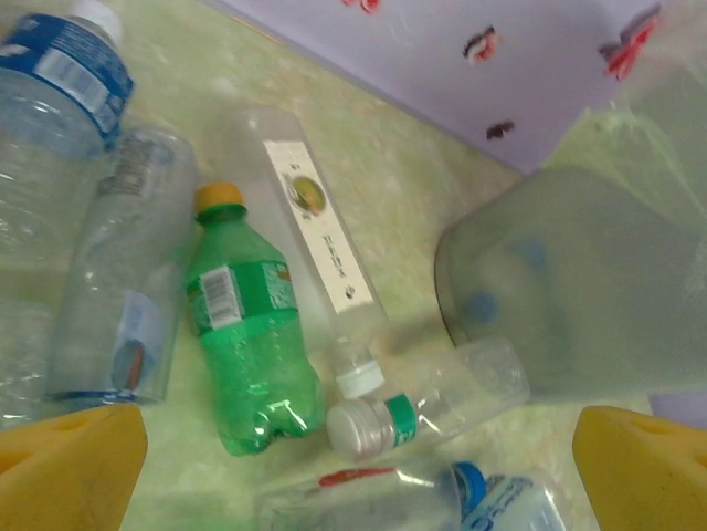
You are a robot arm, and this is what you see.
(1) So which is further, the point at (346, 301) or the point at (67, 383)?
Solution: point at (346, 301)
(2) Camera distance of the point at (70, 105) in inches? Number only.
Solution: 8.5
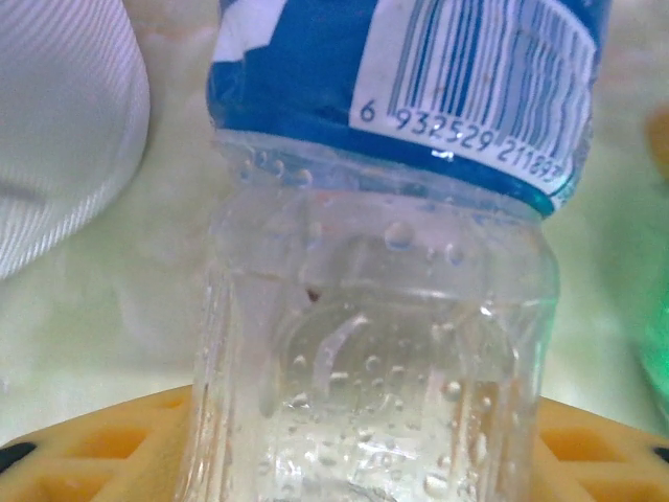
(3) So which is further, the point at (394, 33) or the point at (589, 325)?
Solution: point at (589, 325)
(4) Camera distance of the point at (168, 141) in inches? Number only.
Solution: 4.8
